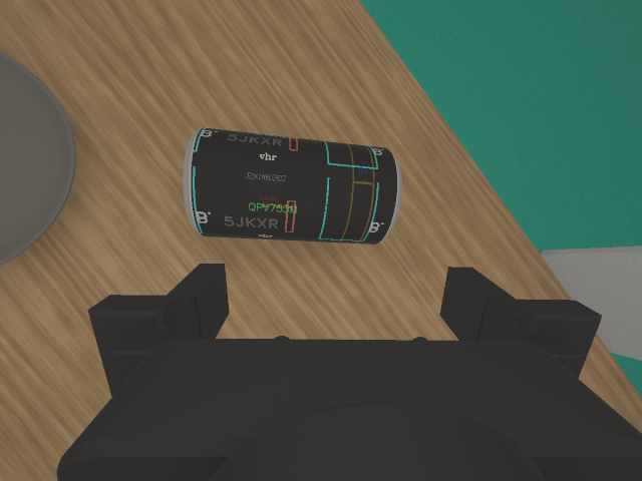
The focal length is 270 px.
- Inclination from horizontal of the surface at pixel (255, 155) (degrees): 16
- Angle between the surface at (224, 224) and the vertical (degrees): 32
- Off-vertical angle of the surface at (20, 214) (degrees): 90
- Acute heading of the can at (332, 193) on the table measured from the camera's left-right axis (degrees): 2
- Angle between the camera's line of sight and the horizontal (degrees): 79
